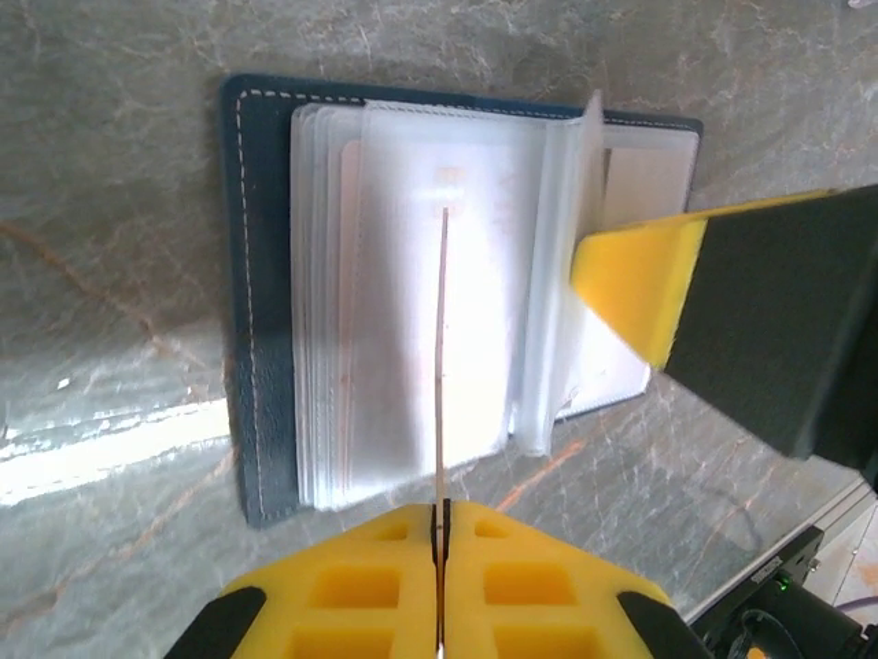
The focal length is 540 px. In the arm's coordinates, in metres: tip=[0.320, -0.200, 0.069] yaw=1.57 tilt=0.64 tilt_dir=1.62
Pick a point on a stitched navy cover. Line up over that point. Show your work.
Stitched navy cover: pixel (257, 103)
Going straight down, the gripper lands at: (325, 417)
Offset right in the image ≈ -0.003 m
Offset up in the image ≈ 0.068 m
Image right, in the arm's axes = (cos(yaw), sin(yaw)) = (cos(1.57), sin(1.57)) = (0.001, 1.000)
Image up, in the arm's axes = (-sin(yaw), cos(yaw)) = (-1.000, 0.001)
Move = offset right × image right + offset up × image up = -0.003 × (0.001, 1.000) + 0.068 × (-1.000, 0.001) = (-0.068, -0.003) m
New position = tip + move = (0.320, -0.200) + (-0.068, -0.003) = (0.252, -0.203) m
Length of the move = √((-0.068)² + (-0.003)²) = 0.068 m
Already lined up (within 0.02 m)? 0.068 ≥ 0.02, so no
